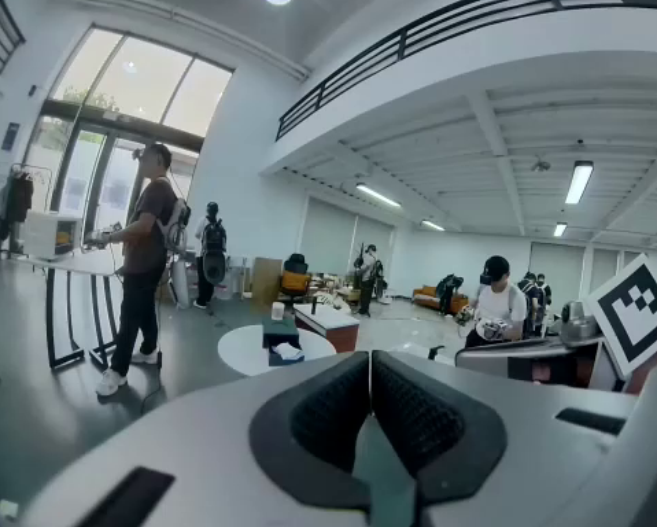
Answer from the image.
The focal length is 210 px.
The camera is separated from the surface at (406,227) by 264.8 in.
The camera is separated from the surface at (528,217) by 132.8 in.
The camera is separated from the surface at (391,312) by 202.8 in.
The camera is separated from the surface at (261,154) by 158.4 in.
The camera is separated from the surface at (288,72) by 145.9 in.
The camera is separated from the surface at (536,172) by 73.9 in.
